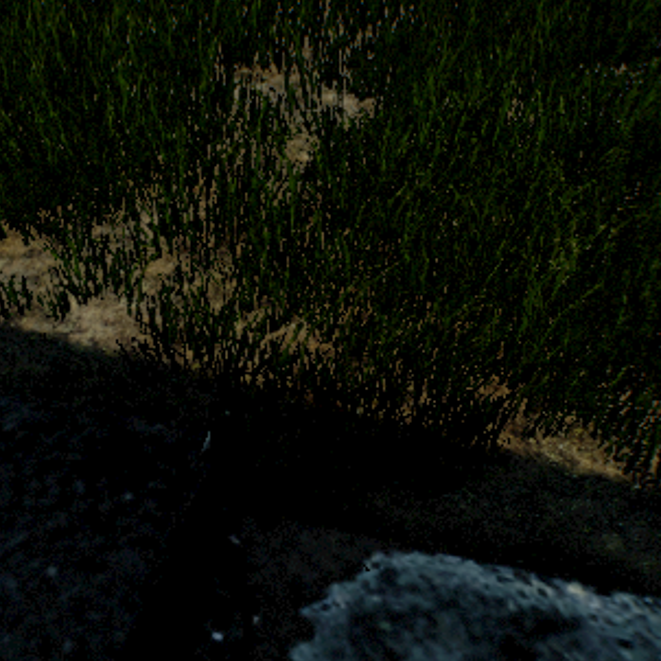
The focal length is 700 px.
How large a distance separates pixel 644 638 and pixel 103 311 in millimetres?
3195

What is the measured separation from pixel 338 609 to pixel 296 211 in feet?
8.23

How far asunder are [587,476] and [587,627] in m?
0.95

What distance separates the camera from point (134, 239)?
424cm

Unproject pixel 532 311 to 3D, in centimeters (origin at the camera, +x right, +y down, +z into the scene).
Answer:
(99, -6, 369)

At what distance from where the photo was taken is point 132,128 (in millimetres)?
5037

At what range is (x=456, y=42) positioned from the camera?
6791 mm

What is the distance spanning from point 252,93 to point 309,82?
1.81 feet

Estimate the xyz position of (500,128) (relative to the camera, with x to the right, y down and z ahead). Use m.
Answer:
(1.09, -1.30, 5.10)

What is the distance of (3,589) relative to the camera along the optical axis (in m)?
2.04

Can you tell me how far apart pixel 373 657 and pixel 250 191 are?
10.0ft

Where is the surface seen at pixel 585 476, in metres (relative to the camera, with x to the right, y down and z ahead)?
(1.19, 0.71, 3.40)

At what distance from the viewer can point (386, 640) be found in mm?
2412

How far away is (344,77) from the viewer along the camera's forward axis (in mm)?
6193

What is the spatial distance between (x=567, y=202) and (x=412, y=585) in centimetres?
256

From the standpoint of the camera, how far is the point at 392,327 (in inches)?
145

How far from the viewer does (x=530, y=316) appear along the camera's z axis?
3723mm

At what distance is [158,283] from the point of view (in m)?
4.34
